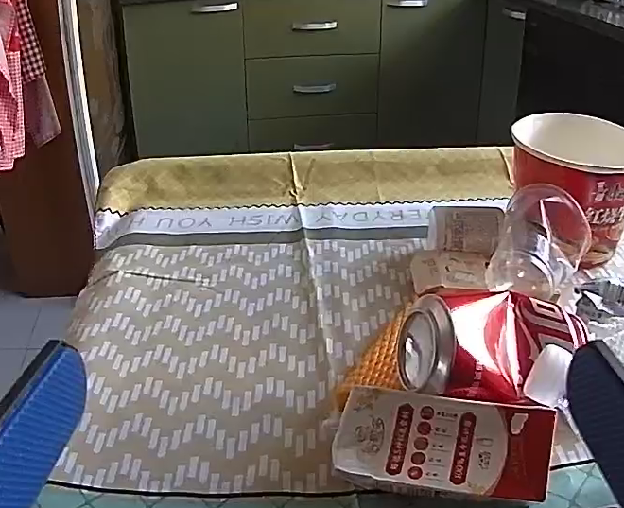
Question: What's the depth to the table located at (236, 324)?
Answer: 17.4 inches

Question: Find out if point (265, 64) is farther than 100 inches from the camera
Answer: no

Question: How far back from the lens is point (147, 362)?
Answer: 15.9 inches

